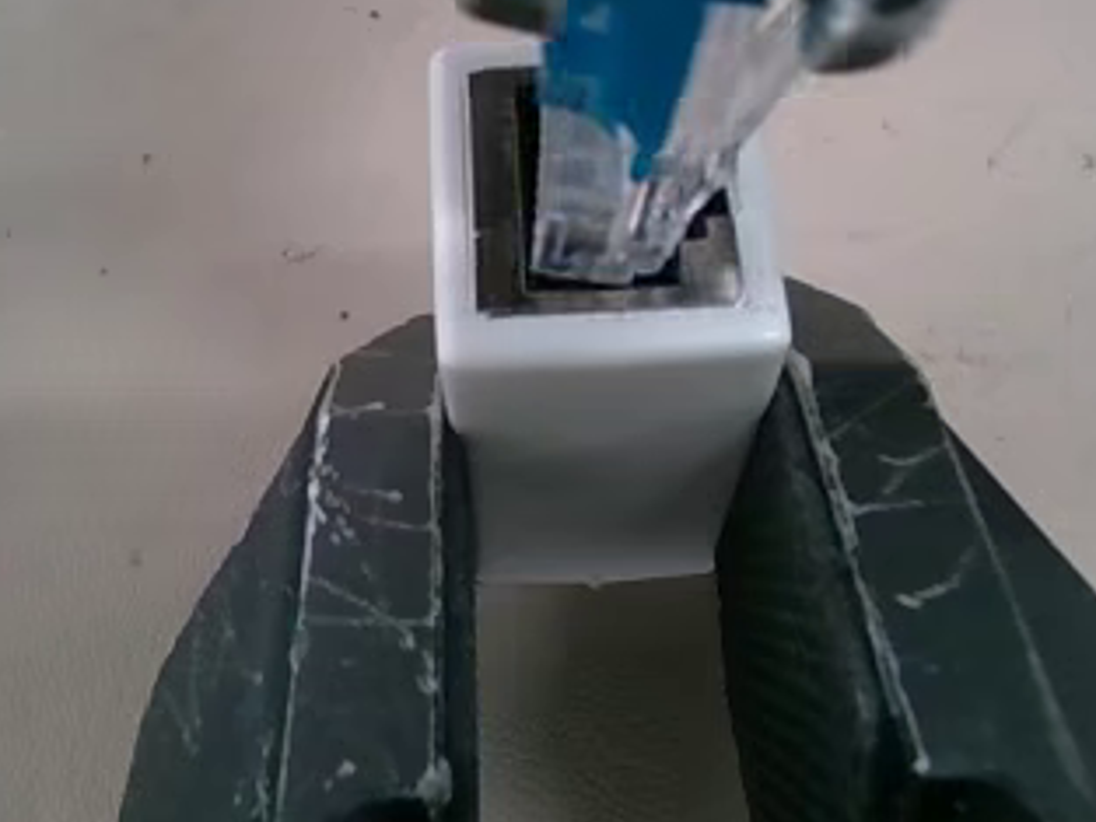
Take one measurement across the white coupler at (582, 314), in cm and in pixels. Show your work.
Real span ≈ 1.9 cm
Endpoints: (435, 314), (789, 314)
Apparent span = 789 − 435 = 354 px
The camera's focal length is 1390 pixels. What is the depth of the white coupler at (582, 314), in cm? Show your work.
Distance = focal length × real span / apparent span = 1390 × 1.9 / 354 = 7.5 cm
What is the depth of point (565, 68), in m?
0.061
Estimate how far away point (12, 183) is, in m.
0.121
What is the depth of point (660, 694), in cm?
9.2
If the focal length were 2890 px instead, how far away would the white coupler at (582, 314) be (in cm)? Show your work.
Distance = focal length × real span / apparent span = 2890 × 1.9 / 354 = 15.5 cm
